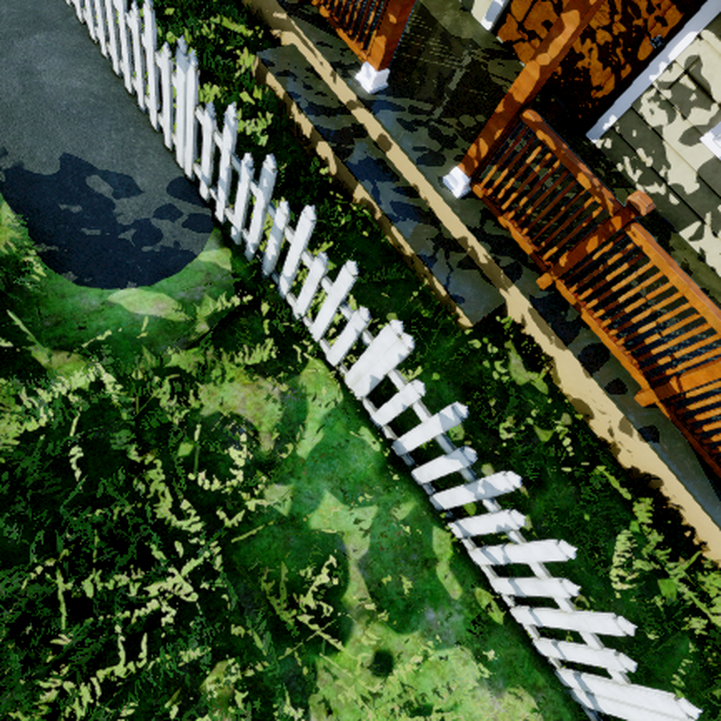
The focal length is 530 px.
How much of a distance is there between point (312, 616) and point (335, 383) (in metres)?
1.38

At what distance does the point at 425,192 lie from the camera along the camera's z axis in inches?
167

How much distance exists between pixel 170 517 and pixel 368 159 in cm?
302

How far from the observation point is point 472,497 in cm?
319

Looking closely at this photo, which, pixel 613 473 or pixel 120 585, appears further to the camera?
pixel 613 473

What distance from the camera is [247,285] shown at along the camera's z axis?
3.98 m

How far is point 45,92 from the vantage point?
13.1 ft

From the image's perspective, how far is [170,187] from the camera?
407cm

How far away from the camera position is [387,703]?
10.8 feet

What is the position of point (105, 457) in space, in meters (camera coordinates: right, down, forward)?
(-1.55, 0.56, 3.38)

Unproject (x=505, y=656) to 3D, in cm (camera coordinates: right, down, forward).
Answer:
(88, 176, 347)

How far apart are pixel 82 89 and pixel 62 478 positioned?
303 centimetres

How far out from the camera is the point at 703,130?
13.7 ft

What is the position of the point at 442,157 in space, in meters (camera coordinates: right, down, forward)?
(0.69, -1.72, 4.27)

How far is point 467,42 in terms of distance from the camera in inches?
194

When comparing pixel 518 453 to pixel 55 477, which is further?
pixel 518 453

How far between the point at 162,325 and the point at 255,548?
1.59 m

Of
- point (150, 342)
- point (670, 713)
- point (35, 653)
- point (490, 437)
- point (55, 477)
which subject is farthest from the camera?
point (490, 437)

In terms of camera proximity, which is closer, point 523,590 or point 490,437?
point 523,590

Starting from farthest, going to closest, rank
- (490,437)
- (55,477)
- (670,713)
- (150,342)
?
(490,437)
(150,342)
(55,477)
(670,713)

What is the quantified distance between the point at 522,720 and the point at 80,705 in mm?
2416

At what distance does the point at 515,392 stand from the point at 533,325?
533mm

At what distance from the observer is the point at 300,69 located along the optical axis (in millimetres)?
4433
